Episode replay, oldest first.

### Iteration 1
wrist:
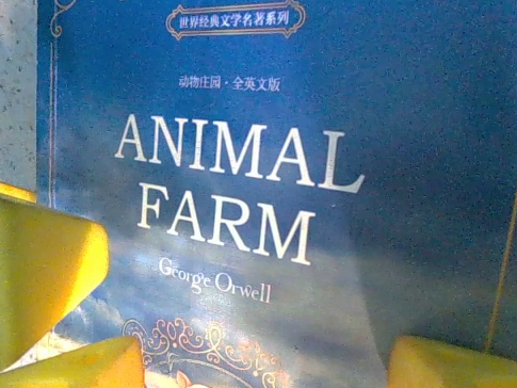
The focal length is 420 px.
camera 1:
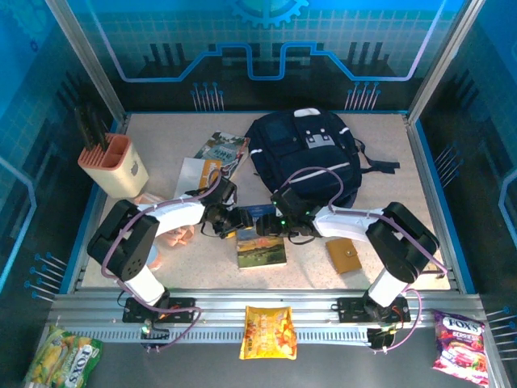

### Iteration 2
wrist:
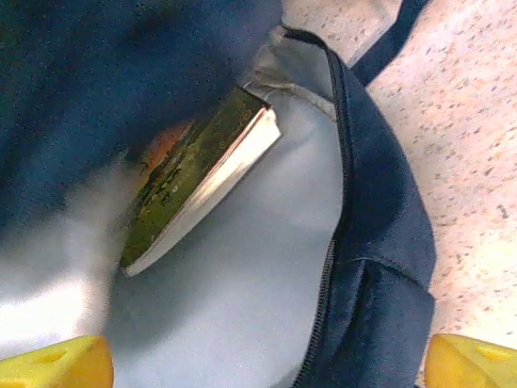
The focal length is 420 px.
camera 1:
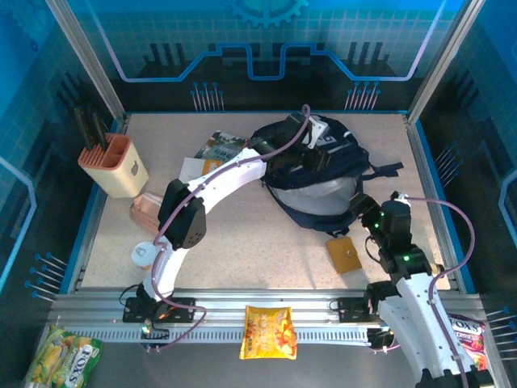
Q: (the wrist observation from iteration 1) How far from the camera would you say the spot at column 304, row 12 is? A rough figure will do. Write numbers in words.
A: ninety-three millimetres
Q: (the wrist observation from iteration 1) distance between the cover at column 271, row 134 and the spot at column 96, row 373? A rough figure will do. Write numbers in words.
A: sixty-two millimetres

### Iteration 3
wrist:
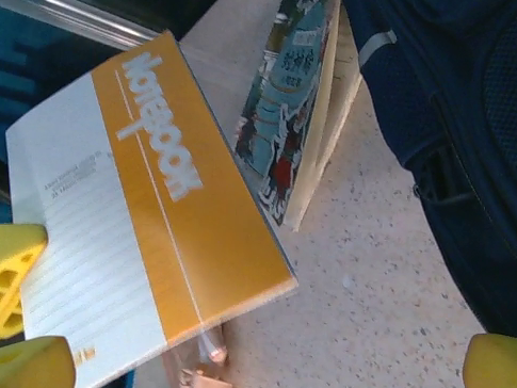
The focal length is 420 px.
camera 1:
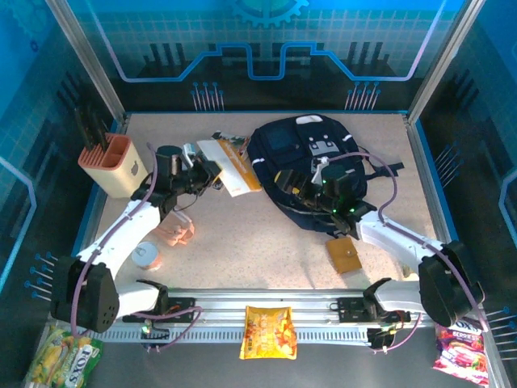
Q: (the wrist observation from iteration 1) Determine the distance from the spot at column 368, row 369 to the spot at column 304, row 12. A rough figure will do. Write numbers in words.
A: eighty-two millimetres
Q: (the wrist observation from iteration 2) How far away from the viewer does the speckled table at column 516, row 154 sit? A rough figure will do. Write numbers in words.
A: two hundred seventeen millimetres
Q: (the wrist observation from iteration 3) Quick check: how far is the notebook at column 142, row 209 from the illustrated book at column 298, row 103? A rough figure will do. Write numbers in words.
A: two hundred thirteen millimetres
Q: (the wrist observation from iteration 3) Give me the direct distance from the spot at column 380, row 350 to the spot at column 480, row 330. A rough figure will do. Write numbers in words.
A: seventy millimetres
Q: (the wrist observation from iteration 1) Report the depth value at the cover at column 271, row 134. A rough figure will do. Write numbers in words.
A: ninety-nine millimetres
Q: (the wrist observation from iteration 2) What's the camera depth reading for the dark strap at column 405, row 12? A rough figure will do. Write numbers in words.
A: two hundred ninety millimetres
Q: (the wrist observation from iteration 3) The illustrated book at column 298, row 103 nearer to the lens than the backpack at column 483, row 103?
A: no
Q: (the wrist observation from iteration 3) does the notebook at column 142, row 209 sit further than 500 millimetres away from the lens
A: no
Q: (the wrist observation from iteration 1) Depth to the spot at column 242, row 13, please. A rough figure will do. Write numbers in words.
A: one hundred millimetres
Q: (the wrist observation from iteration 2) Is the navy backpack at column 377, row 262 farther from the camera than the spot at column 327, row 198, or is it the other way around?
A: the spot at column 327, row 198
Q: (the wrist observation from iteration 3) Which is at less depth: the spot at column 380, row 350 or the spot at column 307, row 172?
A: the spot at column 380, row 350
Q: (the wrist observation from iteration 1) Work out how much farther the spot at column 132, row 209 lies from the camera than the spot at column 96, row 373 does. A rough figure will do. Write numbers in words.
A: fifty millimetres
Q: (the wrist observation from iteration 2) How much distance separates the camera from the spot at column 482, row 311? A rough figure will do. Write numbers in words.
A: two hundred three millimetres
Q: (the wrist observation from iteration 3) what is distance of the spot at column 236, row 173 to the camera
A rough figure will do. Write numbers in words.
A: two hundred twelve millimetres
